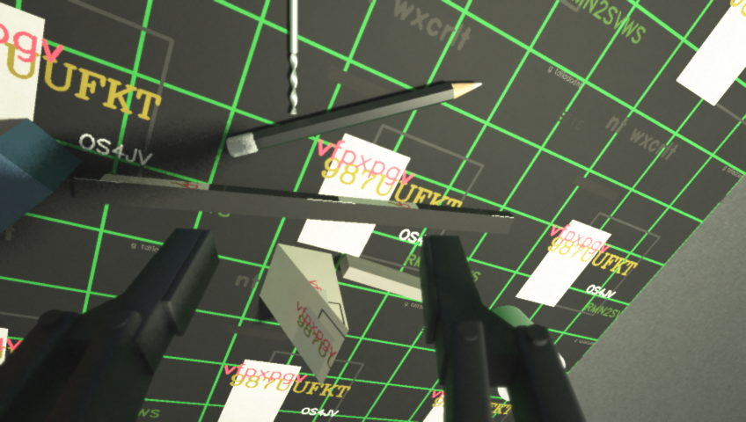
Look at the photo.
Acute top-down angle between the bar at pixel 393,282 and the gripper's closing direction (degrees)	29
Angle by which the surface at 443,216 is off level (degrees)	0
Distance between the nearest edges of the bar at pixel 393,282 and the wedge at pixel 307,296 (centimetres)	0.8
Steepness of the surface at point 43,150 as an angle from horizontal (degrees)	90
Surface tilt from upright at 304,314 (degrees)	28
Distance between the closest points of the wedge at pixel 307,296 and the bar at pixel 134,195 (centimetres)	2.3
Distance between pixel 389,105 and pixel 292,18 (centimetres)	6.1
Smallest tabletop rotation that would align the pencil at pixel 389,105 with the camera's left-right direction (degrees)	11
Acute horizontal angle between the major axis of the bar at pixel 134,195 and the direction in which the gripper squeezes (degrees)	12
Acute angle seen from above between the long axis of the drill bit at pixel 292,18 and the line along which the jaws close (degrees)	85
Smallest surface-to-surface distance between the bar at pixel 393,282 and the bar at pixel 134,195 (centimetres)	2.7
